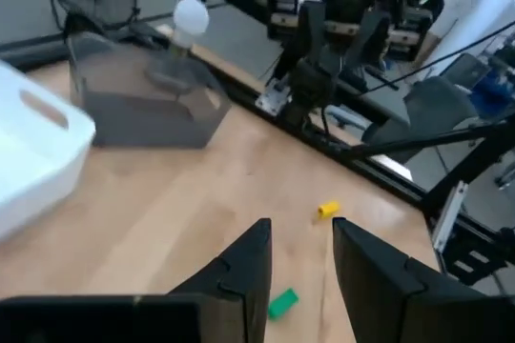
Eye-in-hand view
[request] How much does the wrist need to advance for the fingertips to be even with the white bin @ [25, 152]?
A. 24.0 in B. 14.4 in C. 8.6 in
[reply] C. 8.6 in
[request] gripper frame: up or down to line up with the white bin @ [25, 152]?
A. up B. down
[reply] B. down
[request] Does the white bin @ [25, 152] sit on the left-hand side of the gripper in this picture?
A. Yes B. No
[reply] A. Yes
